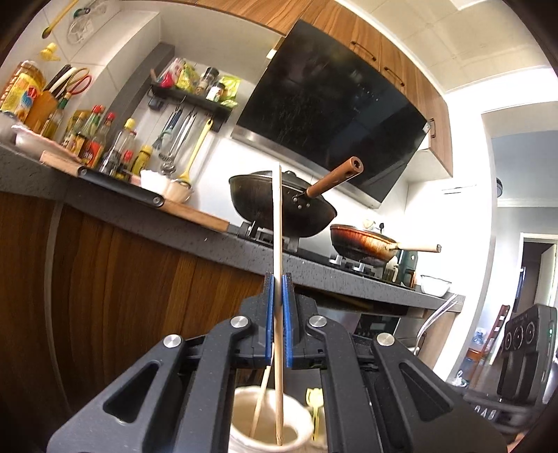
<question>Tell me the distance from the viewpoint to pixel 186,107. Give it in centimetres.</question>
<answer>75.3 centimetres</answer>
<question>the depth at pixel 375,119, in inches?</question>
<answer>33.7 inches</answer>
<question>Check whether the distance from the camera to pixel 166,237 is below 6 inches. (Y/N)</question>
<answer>N</answer>
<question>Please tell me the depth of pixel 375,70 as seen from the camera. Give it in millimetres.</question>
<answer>717 millimetres</answer>
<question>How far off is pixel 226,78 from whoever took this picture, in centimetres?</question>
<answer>76.2 centimetres</answer>
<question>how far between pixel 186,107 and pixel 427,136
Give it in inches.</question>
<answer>49.1 inches</answer>
